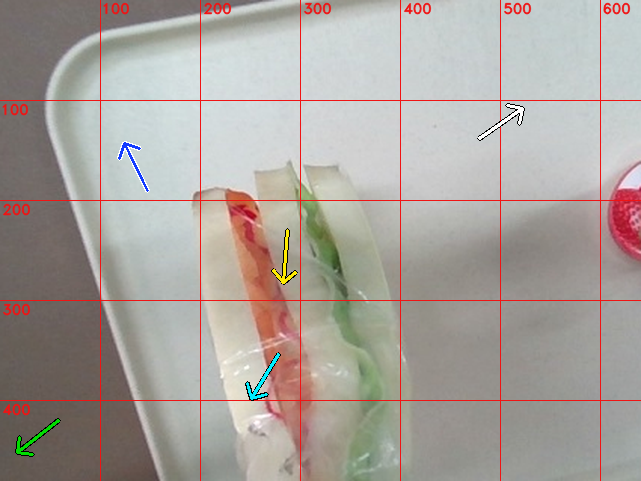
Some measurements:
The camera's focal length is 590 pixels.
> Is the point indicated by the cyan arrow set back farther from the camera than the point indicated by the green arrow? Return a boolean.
false
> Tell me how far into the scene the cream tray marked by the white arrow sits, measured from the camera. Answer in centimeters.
26.0 cm
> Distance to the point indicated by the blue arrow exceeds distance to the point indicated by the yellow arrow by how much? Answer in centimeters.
10.5 cm
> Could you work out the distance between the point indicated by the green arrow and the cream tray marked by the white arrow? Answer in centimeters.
28.2 cm
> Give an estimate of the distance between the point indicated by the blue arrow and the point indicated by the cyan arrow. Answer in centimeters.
16.1 cm
